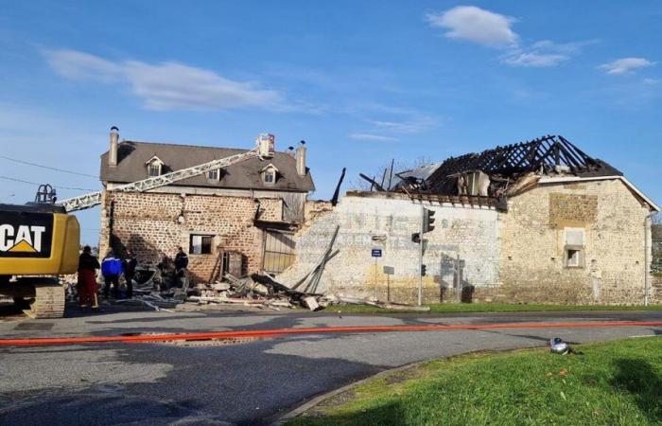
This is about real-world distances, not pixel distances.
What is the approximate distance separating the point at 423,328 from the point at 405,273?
12.9 metres

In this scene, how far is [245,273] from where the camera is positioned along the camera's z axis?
2866 cm

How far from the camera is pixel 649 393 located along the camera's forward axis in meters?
7.72

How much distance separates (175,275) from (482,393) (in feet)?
68.8

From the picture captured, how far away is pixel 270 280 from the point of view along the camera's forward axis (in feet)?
80.5

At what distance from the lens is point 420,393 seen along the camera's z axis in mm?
7340

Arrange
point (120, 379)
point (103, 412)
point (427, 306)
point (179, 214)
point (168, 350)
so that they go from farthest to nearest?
point (179, 214)
point (427, 306)
point (168, 350)
point (120, 379)
point (103, 412)

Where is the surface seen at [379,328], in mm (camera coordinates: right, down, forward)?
(1092, 2575, 14875)

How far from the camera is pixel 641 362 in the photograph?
9.86 meters

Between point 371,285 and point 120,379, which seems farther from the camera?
point 371,285

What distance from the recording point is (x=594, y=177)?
30703 millimetres

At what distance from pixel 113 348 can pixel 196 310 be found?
338 inches

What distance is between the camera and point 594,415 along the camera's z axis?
6.61m

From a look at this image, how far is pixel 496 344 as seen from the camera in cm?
1310

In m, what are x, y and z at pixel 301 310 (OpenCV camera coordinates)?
(-0.95, 3.10, 21.25)

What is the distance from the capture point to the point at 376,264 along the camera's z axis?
2794 centimetres

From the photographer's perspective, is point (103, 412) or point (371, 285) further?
point (371, 285)

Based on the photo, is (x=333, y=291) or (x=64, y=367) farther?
(x=333, y=291)

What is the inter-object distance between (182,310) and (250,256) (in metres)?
10.0

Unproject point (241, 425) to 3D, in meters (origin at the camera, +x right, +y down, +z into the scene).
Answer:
(-0.88, 2.09, 6.53)

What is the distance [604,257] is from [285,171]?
35.9m

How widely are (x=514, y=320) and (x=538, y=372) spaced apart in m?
10.7

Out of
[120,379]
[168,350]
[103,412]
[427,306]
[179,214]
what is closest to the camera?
[103,412]
